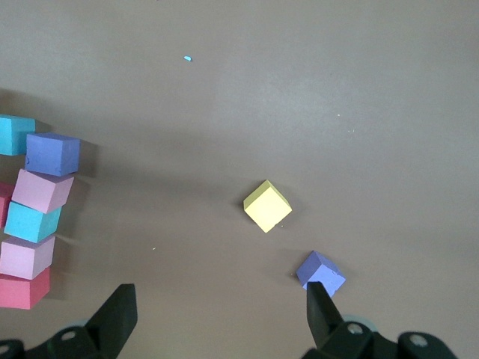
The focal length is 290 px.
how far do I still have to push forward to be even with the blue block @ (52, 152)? 12.9 inches.
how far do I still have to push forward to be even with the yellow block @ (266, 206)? 13.3 inches.
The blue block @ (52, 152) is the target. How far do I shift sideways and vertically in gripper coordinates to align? Left 11.8 inches, up 2.7 inches.
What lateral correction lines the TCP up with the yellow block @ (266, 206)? Right 2.3 inches.
